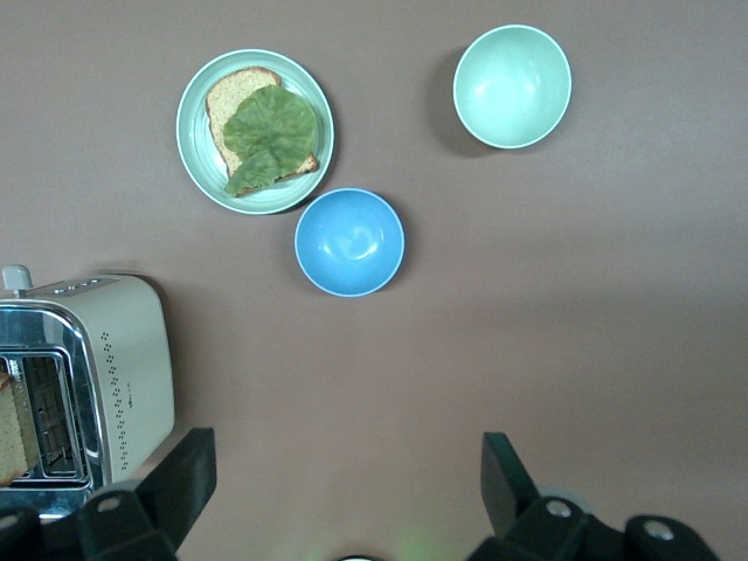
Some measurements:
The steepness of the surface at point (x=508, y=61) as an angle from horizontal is 23°.
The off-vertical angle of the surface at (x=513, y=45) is 45°.
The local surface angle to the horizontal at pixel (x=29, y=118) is 0°.
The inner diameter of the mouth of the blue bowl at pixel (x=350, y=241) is 12.5 centimeters.
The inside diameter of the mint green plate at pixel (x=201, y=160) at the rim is 19.0 centimeters.
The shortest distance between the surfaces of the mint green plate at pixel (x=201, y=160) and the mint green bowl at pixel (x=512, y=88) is 15.0 centimeters.
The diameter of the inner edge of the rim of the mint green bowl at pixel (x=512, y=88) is 12.7 centimeters.
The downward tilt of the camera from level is 79°.
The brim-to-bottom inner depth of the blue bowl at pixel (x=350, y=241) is 4.1 centimeters.
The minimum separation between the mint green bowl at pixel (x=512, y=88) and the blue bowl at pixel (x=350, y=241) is 13.1 centimeters.
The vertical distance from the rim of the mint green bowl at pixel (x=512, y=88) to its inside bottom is 3.4 centimeters.
